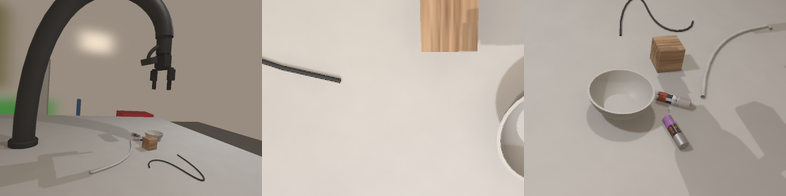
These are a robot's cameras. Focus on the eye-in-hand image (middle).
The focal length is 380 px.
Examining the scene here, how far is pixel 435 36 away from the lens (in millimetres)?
278

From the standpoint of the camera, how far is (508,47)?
316 millimetres

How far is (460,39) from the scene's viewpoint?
0.277 metres

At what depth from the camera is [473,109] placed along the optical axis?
338 millimetres

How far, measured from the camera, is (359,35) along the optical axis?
327 millimetres

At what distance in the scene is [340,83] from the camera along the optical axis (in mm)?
344

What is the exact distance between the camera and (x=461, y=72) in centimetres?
32.7

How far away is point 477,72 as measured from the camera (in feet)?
1.069
